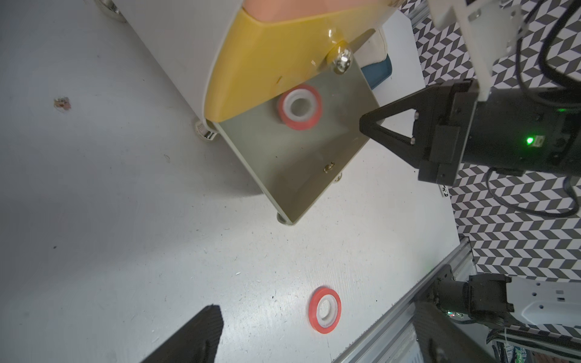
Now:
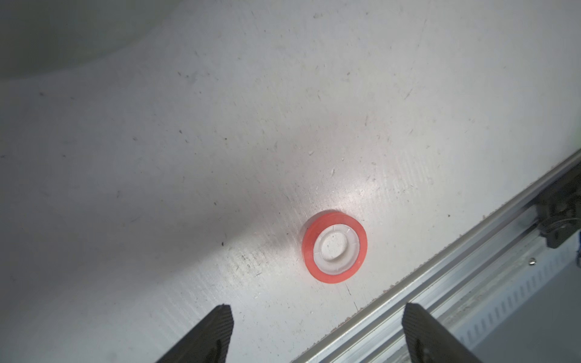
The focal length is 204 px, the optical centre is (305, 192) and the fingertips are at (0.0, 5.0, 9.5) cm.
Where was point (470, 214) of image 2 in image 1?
[385, 301]
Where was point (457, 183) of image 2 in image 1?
[379, 282]
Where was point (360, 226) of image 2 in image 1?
[338, 297]
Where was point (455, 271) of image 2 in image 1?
[382, 338]
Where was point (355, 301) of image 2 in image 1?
[330, 352]
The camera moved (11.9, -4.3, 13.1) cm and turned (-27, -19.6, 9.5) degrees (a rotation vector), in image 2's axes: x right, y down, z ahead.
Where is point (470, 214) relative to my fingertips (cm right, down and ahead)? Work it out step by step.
Same point in image 1: (385, 301)
Lens distortion: small, but non-square pixels can throw off triangulation
Estimated depth ~ 20.9 cm
Right of the camera ~ 16.8 cm
Down from the camera ~ 2.0 cm
From the fingertips = (right, down, depth) - fingertips = (16.8, 2.0, 20.9) - (0.0, 5.0, 9.5) = (16.8, -3.0, 11.4) cm
Would closing now pinch that exact spot? no
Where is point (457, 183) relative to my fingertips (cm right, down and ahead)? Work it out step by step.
Same point in image 1: (379, 282)
Lens distortion: small, but non-square pixels can throw off triangulation
Estimated depth ~ 19.7 cm
Right of the camera = (x - centre x) * depth / focal length = (457 - 305) * 19.7 / 204 = 14.7 cm
Down from the camera = (y - centre y) * depth / focal length = (183 - 192) * 19.7 / 204 = -0.9 cm
From the fingertips = (right, down, depth) - fingertips = (14.7, -0.9, 19.7) - (0.0, 5.0, 9.5) = (14.7, -5.9, 10.2) cm
Would closing now pinch that exact spot? no
